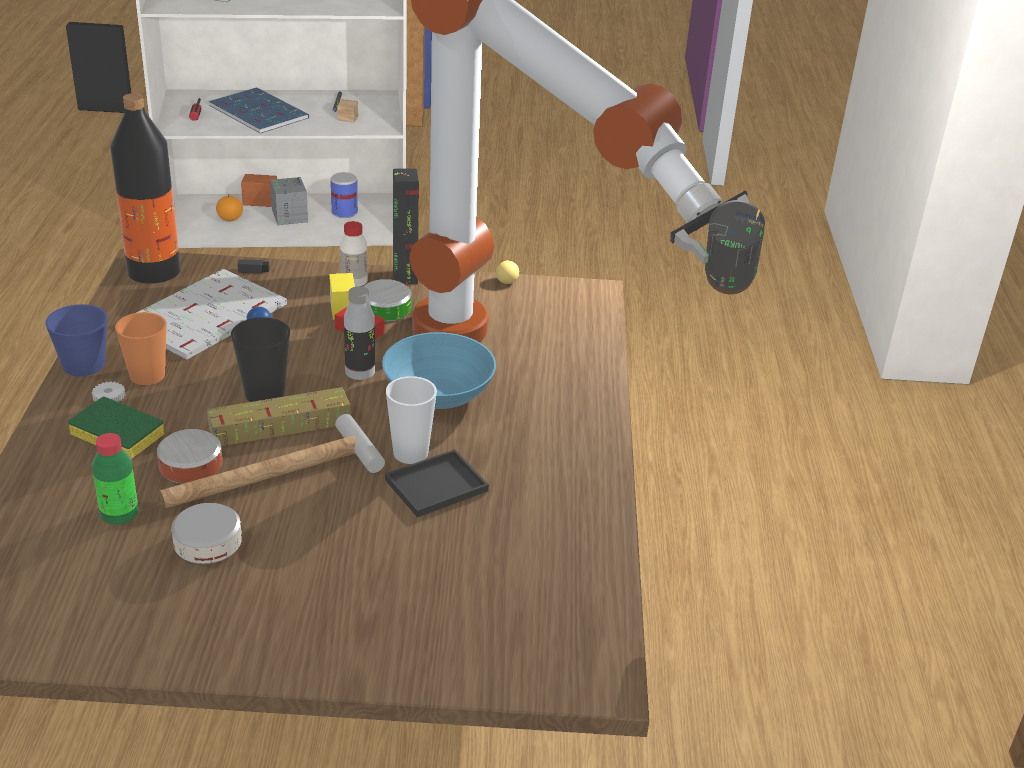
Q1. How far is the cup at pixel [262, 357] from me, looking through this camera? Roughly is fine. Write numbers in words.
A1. One hundred eighty-six centimetres

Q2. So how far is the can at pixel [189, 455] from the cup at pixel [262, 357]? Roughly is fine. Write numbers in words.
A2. Nineteen centimetres

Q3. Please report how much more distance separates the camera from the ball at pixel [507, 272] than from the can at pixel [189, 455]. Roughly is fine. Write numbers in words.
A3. Forty-six centimetres

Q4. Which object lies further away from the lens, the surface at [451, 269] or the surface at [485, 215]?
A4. The surface at [485, 215]

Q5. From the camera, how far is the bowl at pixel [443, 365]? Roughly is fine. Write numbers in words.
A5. Two hundred one centimetres

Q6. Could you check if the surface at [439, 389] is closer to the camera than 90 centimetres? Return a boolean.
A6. False

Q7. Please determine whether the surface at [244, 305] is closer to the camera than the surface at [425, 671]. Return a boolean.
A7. False

